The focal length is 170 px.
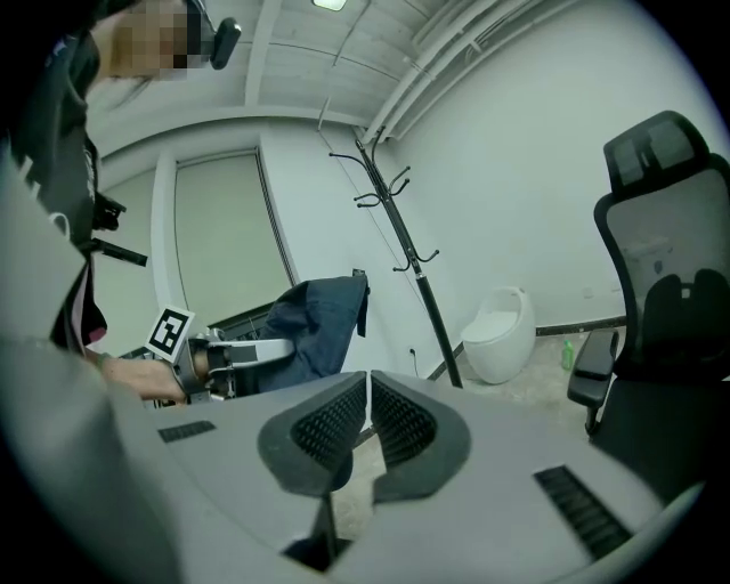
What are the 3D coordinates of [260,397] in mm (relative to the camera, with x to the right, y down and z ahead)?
(-52, 53, 68)

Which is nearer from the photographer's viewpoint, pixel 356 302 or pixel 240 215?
pixel 356 302

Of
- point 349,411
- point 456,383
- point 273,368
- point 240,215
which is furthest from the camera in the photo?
point 240,215

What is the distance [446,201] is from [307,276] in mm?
1558

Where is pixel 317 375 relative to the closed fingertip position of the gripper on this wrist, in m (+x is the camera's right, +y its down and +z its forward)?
(-0.047, 0.044, 0.068)

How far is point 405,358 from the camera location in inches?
52.17

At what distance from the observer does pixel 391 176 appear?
168.6 cm

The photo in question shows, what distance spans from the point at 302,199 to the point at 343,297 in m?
1.262

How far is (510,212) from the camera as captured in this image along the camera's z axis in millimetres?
1160

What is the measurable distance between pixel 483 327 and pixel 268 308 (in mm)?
1577

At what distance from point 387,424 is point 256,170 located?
1.866 metres

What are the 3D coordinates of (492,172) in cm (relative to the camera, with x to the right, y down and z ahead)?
(109.0, -100.7, 113.4)

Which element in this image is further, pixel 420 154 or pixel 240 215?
pixel 420 154

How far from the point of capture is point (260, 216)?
3.840 ft

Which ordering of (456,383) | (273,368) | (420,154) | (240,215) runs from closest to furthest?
(273,368) < (456,383) < (240,215) < (420,154)

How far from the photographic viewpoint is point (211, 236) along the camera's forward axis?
96.8 centimetres

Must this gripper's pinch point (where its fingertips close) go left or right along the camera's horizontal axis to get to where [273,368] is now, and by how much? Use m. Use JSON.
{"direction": "left", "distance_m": 0.110}

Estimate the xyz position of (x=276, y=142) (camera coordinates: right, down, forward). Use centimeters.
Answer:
(-77.9, -126.6, 111.9)

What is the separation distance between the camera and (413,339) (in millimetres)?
1398

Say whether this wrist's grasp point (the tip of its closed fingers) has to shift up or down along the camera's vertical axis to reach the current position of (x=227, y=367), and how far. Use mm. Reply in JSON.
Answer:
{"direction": "down", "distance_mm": 36}

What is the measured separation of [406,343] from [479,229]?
4.191ft

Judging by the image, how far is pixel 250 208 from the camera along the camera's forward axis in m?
1.139

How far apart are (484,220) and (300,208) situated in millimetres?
1598

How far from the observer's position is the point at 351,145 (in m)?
1.516

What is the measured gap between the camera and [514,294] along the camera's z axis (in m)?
1.094

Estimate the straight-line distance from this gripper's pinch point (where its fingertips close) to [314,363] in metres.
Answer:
0.094
